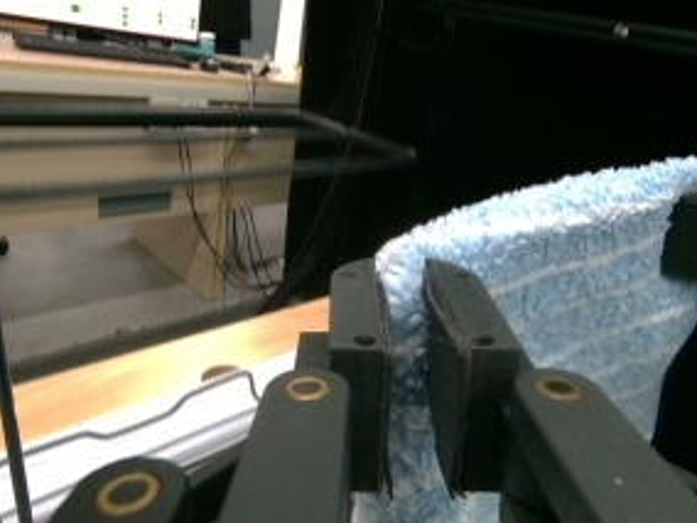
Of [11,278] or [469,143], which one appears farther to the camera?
[11,278]

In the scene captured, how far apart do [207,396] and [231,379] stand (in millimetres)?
33

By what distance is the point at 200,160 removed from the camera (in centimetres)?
160.4

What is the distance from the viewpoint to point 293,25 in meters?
4.41

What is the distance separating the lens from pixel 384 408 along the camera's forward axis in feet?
0.27

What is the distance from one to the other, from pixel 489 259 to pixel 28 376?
1500mm

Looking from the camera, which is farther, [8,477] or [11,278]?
[11,278]

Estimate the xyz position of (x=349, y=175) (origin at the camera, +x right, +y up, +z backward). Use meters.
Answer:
(0.003, 0.239, -1.492)

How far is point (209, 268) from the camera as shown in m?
1.79

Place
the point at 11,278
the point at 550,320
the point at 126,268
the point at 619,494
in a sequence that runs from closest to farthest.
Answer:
1. the point at 619,494
2. the point at 550,320
3. the point at 11,278
4. the point at 126,268

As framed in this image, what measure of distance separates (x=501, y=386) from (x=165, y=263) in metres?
2.05

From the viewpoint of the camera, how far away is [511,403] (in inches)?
2.79

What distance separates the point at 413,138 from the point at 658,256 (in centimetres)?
141.0

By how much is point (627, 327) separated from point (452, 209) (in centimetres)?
133.5

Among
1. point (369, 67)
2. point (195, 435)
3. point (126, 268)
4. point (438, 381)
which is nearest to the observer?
point (438, 381)

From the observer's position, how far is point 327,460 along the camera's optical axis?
57 mm

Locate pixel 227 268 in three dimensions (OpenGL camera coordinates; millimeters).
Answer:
(-418, -26, -1829)

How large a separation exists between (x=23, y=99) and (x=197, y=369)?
38.43 inches

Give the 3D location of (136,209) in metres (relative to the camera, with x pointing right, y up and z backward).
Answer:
(-0.609, 0.148, -1.524)

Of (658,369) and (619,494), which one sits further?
(658,369)

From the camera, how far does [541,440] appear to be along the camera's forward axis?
0.06 m

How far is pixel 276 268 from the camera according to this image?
198.4cm

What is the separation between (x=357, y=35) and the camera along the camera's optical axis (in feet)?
4.54
